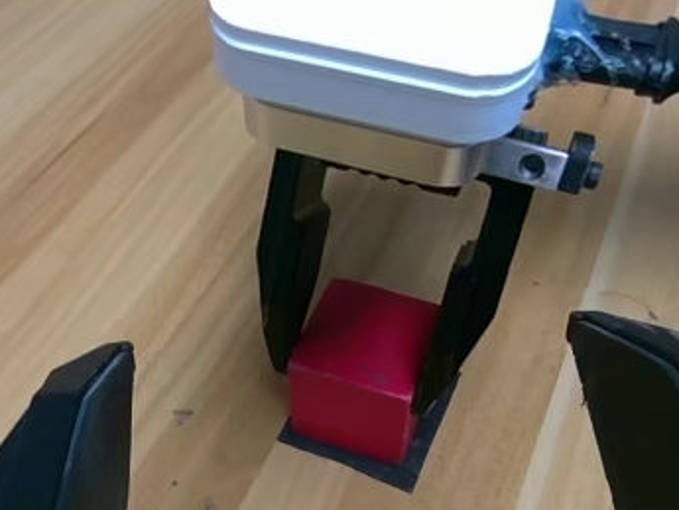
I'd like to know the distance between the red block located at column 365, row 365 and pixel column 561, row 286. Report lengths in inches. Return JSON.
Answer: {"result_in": 4.4}
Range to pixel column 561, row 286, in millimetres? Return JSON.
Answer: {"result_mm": 328}
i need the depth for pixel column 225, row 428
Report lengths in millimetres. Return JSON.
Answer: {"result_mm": 275}
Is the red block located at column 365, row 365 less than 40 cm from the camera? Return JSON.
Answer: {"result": true}
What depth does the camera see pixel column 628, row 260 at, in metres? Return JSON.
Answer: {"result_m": 0.338}
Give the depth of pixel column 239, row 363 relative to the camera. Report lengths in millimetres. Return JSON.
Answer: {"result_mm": 295}
